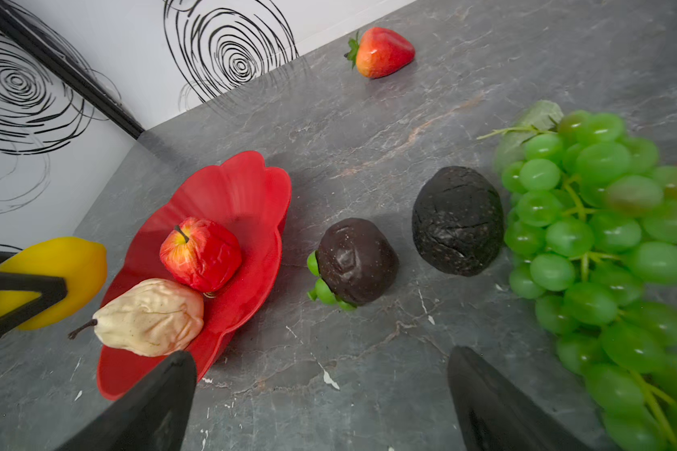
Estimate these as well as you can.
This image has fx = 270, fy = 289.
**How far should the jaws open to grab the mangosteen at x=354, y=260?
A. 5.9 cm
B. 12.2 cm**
A. 5.9 cm

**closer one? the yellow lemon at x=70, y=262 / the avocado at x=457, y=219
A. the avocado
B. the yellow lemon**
A. the avocado

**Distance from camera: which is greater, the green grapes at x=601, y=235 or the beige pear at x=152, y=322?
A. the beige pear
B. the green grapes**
A. the beige pear

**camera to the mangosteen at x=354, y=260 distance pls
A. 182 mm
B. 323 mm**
A. 182 mm

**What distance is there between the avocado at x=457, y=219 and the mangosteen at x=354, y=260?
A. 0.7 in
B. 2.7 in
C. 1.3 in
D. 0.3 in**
B. 2.7 in

